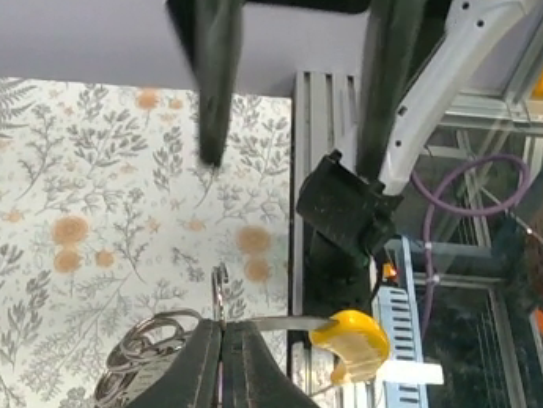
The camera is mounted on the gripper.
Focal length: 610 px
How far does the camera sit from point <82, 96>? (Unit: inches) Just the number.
31.6

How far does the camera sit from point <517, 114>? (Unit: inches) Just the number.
33.9

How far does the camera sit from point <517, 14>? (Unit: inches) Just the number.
19.0

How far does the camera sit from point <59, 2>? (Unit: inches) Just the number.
30.9

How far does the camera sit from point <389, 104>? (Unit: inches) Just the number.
5.0

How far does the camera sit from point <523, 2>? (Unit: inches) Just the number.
18.8

